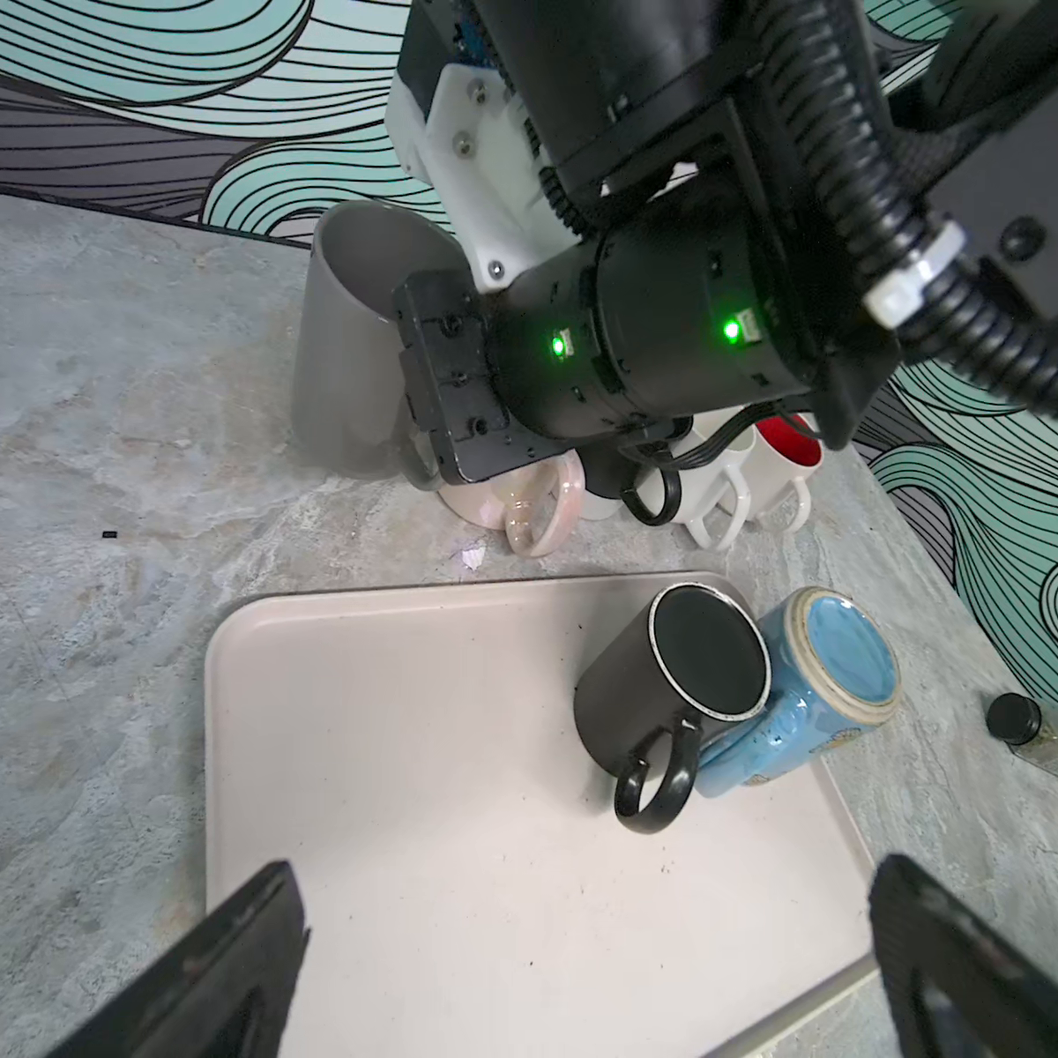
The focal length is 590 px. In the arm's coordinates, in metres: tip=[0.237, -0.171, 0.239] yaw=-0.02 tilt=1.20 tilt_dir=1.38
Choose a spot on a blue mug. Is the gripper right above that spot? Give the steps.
Blue mug: pixel (834, 699)
Where the gripper would land: (365, 999)
Gap right in the image ≈ 0.206 m
Gap up in the image ≈ 0.124 m
Image right, in the arm's axes = (cos(yaw), sin(yaw)) = (cos(-0.02), sin(-0.02)) = (1.000, -0.020)
Image up, in the arm's axes = (-sin(yaw), cos(yaw)) = (0.020, 1.000)
Move = gap right × image right + gap up × image up = 0.206 × (1.000, -0.020) + 0.124 × (0.020, 1.000) = (0.208, 0.120) m
Goal = tip + move = (0.237, -0.171) + (0.208, 0.120) = (0.445, -0.051) m
Length of the move = √(0.208² + 0.120²) = 0.240 m
Lined up (within 0.02 m)? 0.240 ≥ 0.02, so no
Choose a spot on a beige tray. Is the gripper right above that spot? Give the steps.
Beige tray: pixel (510, 927)
Where the gripper would land: (365, 999)
Gap right in the image ≈ 0.064 m
Gap up in the image ≈ 0.029 m
Image right, in the arm's axes = (cos(yaw), sin(yaw)) = (cos(-0.02), sin(-0.02)) = (1.000, -0.020)
Image up, in the arm's axes = (-sin(yaw), cos(yaw)) = (0.020, 1.000)
Move = gap right × image right + gap up × image up = 0.064 × (1.000, -0.020) + 0.029 × (0.020, 1.000) = (0.065, 0.028) m
Goal = tip + move = (0.237, -0.171) + (0.065, 0.028) = (0.302, -0.143) m
Length of the move = √(0.065² + 0.028²) = 0.071 m
Lined up (within 0.02 m)? 0.071 ≥ 0.02, so no
